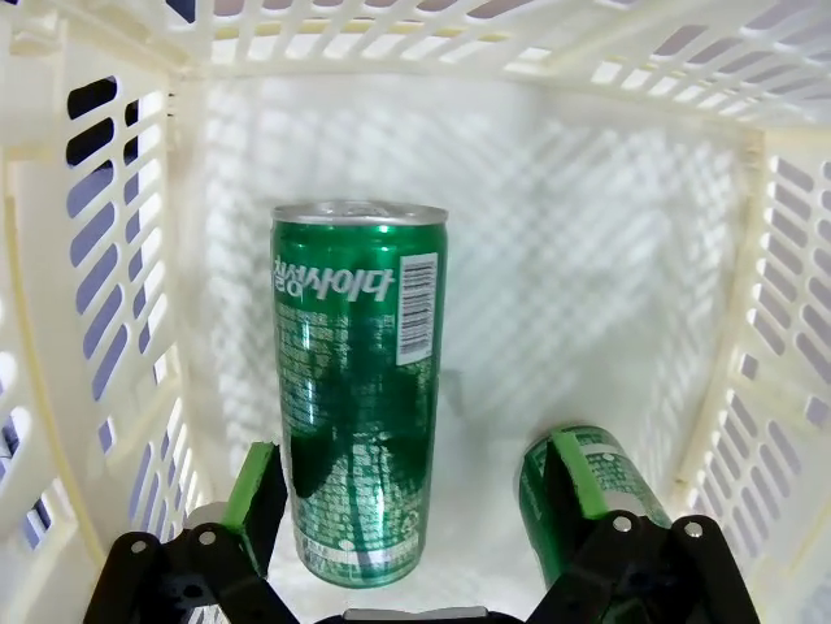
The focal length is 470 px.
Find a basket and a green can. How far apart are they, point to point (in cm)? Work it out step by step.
Basket: at (621, 152), depth ≈ 16.1 cm
Green can: at (359, 265), depth ≈ 11.4 cm
Gap in the image plane ≈ 10.6 cm
Depth gap = 16.1 - 11.4 = 4.7 cm
Straight-line distance = sqrt(gap in the image plane^2 + depth gap^2) = sqrt(10.6^2 + 4.7^2) = 11.6 cm
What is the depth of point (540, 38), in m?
0.107
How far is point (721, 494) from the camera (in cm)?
18.2
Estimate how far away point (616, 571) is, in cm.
7.8
